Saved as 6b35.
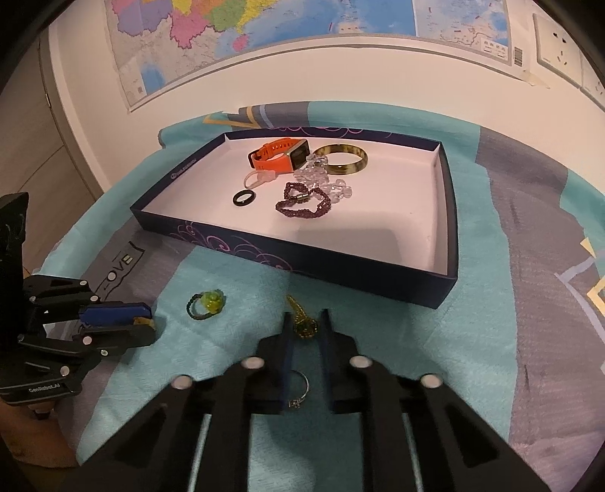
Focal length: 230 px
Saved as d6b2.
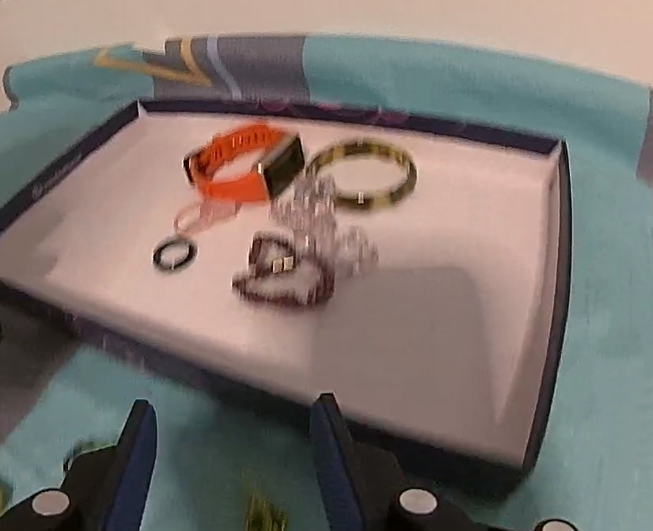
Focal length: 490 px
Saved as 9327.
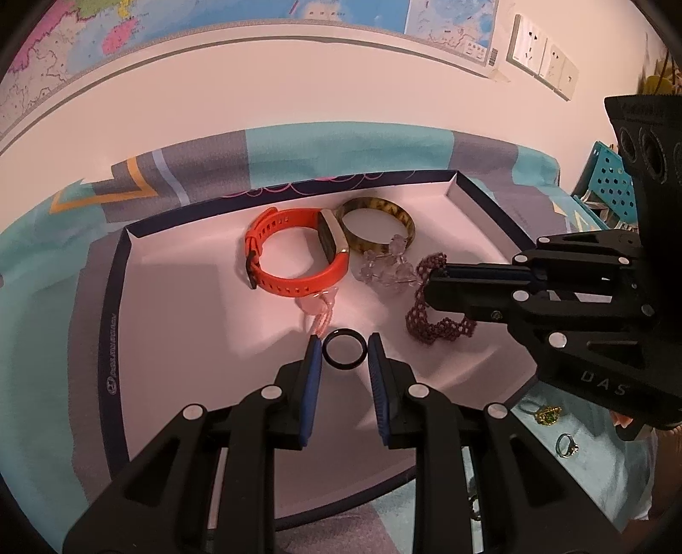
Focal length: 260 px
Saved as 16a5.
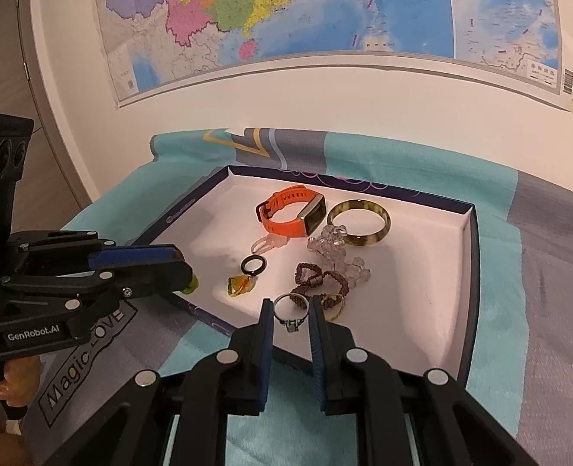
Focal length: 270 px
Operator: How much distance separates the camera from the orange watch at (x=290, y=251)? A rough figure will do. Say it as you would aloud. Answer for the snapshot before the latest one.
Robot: Eighteen centimetres
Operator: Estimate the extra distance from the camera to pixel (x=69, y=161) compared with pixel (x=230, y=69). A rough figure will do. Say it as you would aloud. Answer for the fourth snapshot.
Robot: Sixty-four centimetres
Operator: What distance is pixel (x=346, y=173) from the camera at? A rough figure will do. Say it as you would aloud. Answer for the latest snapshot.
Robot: Thirty-five centimetres
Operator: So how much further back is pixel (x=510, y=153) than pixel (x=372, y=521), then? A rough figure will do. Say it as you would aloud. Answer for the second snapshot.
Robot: Eighteen centimetres
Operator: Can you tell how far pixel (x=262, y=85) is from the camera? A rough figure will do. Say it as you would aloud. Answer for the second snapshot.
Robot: Thirty-eight centimetres
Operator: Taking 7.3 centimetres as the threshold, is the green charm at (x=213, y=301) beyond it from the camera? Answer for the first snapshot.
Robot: Yes
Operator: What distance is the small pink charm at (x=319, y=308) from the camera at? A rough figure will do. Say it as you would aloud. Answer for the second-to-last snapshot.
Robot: Fifteen centimetres
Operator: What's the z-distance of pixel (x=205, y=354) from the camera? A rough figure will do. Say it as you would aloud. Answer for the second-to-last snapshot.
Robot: Twelve centimetres
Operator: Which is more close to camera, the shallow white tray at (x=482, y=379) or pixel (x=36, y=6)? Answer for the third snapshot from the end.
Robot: The shallow white tray at (x=482, y=379)
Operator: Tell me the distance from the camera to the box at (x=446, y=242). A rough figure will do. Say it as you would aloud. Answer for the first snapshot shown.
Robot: Thirteen centimetres
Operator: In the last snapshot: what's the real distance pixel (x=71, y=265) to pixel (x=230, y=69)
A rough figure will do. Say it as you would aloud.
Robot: Thirty-seven centimetres
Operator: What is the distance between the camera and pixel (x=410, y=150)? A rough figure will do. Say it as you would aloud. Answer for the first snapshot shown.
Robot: Twenty-two centimetres
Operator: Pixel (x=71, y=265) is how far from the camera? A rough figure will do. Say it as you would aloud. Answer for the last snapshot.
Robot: Thirteen centimetres
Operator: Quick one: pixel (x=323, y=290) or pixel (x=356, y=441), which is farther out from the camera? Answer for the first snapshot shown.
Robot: Pixel (x=323, y=290)
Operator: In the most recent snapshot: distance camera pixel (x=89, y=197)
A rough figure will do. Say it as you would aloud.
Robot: One hundred sixteen centimetres
